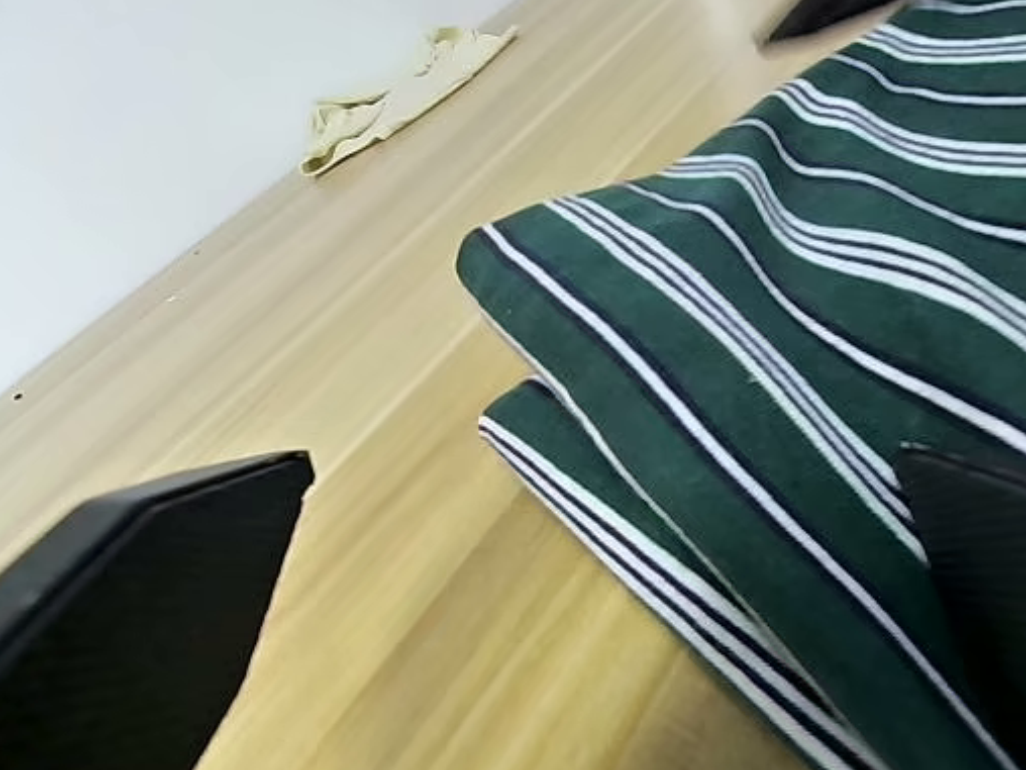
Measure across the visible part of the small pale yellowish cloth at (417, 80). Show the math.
Real span ≈ 19.9 cm
Edges: (305, 150), (497, 32)
Span in pixels = √((497 − 305)² + (150 − 32)²) = 225 px
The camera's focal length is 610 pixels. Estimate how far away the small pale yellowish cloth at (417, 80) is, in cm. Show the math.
Distance = focal length × real span ÷ span in pixels = 610 × 19.9 ÷ 225 = 54.0 cm
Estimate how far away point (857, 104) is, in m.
0.191
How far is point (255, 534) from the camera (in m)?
0.081
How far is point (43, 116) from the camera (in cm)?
47.6
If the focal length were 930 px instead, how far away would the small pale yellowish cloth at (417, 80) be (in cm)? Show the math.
Distance = focal length × real span ÷ span in pixels = 930 × 19.9 ÷ 225 = 82.3 cm
